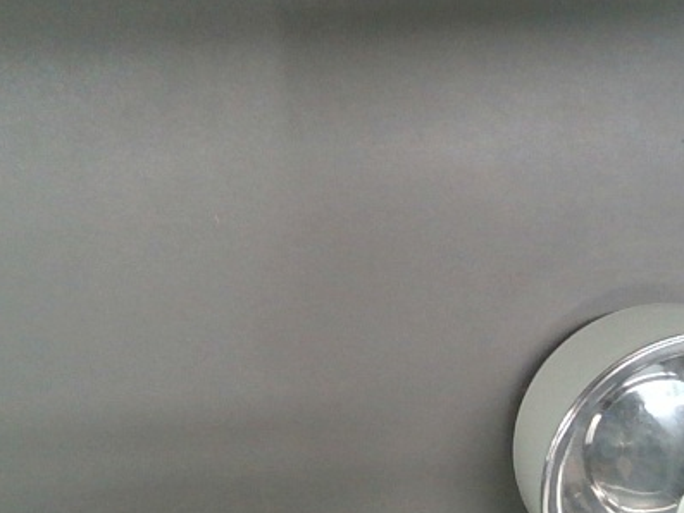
[request] Estimate the distance between the camera and point <78, 389>. In cm, please.
[reply] 61.3
[request] In this picture, how far from the camera is point <500, 49> in cm?
[reply] 56.1
[request] How far off is point <4, 293> from whoever took this picture in cm?
[reply] 61.3
[request] What distance separates point <328, 228> from the camera in cm?
[reply] 58.3
[request] Point <350, 431>: more than 40 centimetres from the lens or not?
[reply] Yes
[request] How far away does point <52, 105> sit from the point where this was shot in cm?
[reply] 59.7
[request] Tell me if point <600, 460> is nearer to the camera than 30 centimetres.
[reply] No
